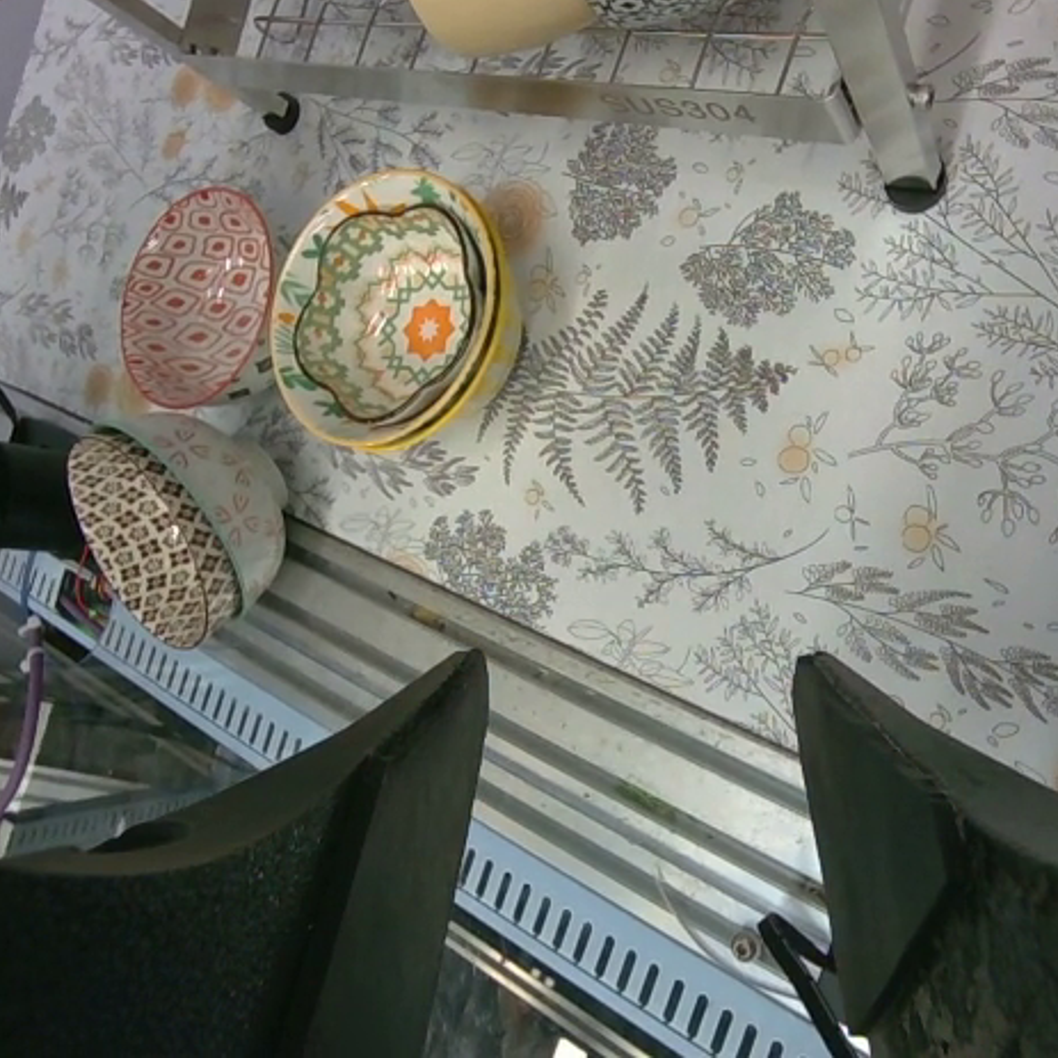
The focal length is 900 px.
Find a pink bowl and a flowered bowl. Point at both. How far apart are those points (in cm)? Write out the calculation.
Pink bowl: pixel (199, 282), depth ≈ 49.6 cm
Flowered bowl: pixel (387, 325), depth ≈ 42.6 cm
Difference across the image ≈ 13.2 cm
Depth difference = 49.6 - 42.6 = 7.0 cm
Straight-line distance = √(difference across the image² + depth difference²) = √(13.2² + 7.0²) = 14.9 cm
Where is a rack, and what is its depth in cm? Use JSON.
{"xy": [803, 58], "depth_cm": 37.9}
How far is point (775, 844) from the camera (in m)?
0.348
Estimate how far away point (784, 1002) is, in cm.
33.8
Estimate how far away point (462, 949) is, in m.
0.405
